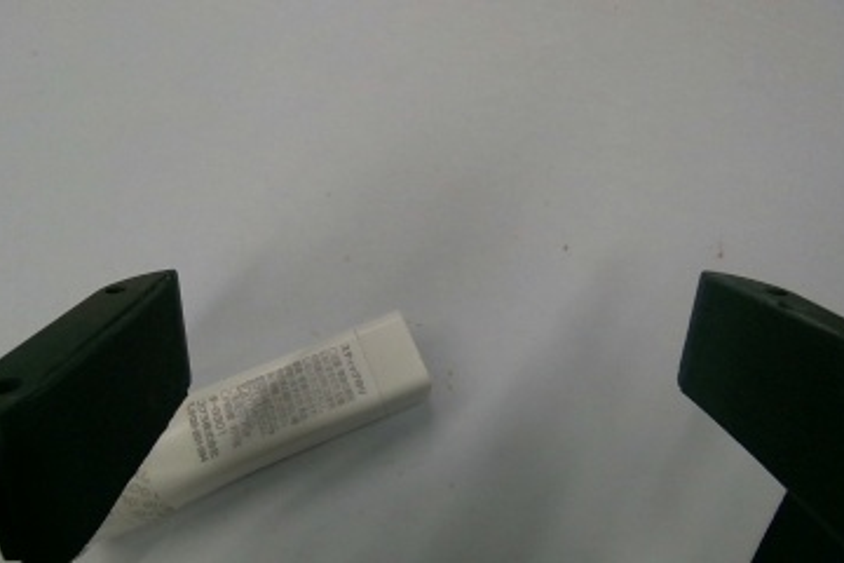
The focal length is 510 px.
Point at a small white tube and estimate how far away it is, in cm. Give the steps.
Location: (287, 416)
Edge pixels: (230, 378), (268, 463)
Size in pixels = √((268 - 230)² + (463 - 378)²) = 93 px
True size ≈ 2.1 cm
Depth = focal length · true size / size in pixels = 510 · 2.1 / 93 = 11.5 cm
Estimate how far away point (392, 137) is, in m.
0.163
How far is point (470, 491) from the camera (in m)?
0.124
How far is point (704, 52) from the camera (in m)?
0.167
